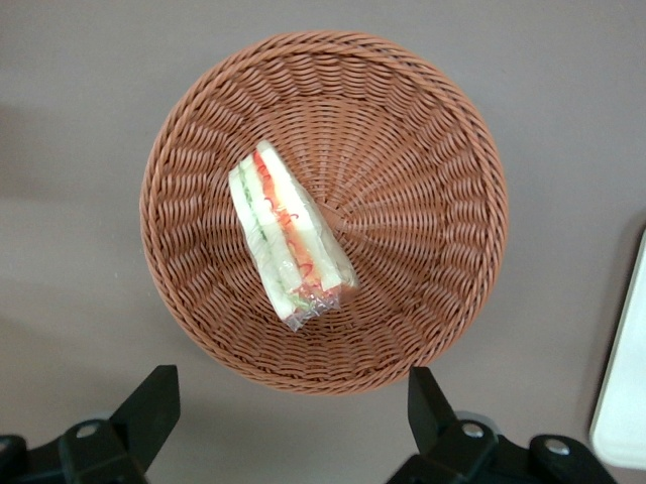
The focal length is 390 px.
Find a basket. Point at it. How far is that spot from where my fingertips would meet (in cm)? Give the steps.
Where the fingertips would meet: pixel (296, 372), depth ≈ 16.3 cm
Basket: pixel (385, 141), depth ≈ 33.6 cm
Forward = object depth - fingertip depth = 33.6 - 16.3 = 17.3 cm
Right of the fingertips ≈ 6.3 cm
Down from the fingertips ≈ -14.3 cm
Straight-line distance = sqrt(forward^2 + right^2 + down^2) = sqrt(17.3^2 + 6.3^2 + (-14.3)^2) = 23.3 cm
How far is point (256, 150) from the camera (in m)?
0.320
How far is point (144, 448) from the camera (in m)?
0.121
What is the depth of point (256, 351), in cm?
35.0
